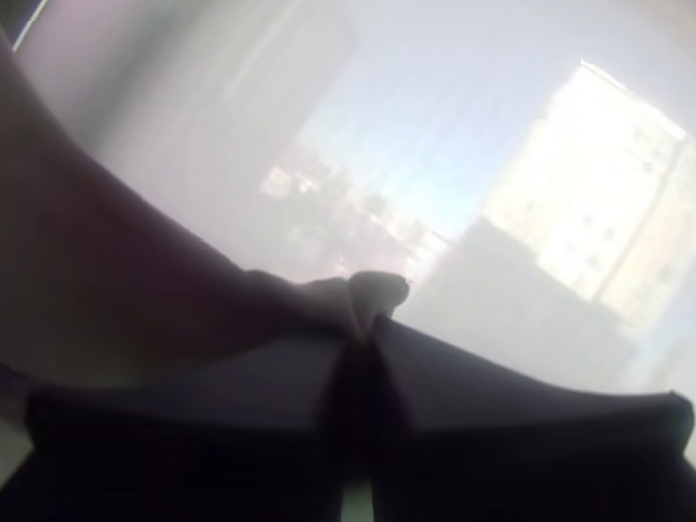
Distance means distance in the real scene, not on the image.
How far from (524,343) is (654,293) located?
0.208 meters

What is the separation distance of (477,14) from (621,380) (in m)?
0.599

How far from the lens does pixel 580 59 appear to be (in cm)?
60.7

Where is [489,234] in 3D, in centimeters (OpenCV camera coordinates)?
(19.7, -3.4, 63.6)

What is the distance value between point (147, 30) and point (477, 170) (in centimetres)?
69.0

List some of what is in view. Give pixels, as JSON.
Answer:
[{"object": "shirt", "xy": [34, 247]}]

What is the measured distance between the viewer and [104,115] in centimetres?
80.7

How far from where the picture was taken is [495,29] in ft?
2.097

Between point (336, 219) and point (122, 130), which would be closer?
point (336, 219)

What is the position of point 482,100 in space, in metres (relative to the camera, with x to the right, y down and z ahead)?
(0.199, -0.233, 0.643)

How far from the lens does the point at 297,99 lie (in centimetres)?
71.0

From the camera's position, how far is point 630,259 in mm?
585

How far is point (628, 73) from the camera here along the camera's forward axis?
587 millimetres

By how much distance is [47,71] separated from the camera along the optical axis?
0.867 metres

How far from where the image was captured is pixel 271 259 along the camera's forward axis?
70.7 cm

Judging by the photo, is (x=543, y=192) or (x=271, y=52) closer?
(x=543, y=192)

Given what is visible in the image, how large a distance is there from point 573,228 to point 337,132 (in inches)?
14.77
